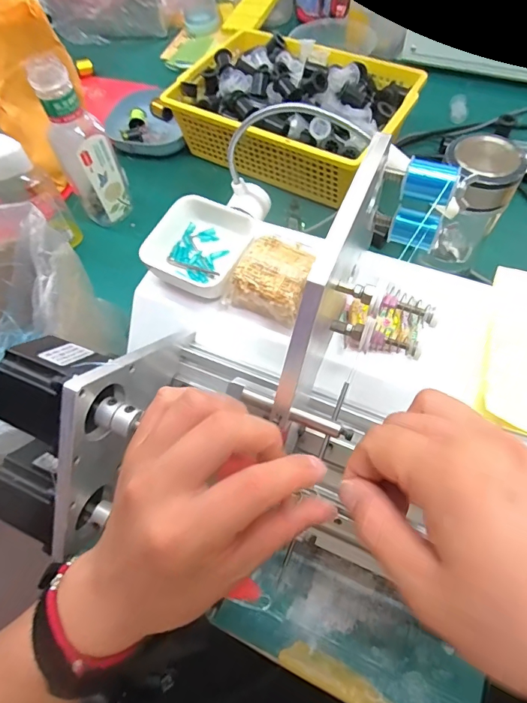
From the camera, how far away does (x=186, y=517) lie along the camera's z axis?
0.191 metres

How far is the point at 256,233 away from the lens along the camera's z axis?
1.167 ft

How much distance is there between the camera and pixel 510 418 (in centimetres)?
30.5

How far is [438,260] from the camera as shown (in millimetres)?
487

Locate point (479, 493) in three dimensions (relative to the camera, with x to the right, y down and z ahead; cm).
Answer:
(8.3, 5.4, 16.8)

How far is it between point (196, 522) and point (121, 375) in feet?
0.400

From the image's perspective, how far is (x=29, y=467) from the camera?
29.4 cm

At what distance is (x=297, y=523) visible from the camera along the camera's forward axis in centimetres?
23.2

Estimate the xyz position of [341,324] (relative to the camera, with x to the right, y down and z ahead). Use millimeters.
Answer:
(51, -18, 284)

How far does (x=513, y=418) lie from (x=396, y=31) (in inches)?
28.55

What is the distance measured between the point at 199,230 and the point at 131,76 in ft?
2.554

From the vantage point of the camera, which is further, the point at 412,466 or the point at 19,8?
the point at 19,8

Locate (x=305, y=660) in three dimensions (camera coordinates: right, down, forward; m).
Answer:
(0.034, 0.251, 0.354)

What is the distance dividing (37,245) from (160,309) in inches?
4.59

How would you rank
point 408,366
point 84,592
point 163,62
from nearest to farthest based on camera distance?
point 84,592 < point 408,366 < point 163,62

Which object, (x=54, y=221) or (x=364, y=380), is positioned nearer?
(x=364, y=380)

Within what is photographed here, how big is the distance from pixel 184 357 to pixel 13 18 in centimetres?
51.7

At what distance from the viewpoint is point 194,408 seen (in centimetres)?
21.2

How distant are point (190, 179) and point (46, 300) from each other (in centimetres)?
41.8

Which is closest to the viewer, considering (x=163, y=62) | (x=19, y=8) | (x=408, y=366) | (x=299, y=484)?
(x=299, y=484)

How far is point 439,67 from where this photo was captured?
2.438 feet

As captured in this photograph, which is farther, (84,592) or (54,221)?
(54,221)

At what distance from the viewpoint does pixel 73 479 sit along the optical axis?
26.8 centimetres
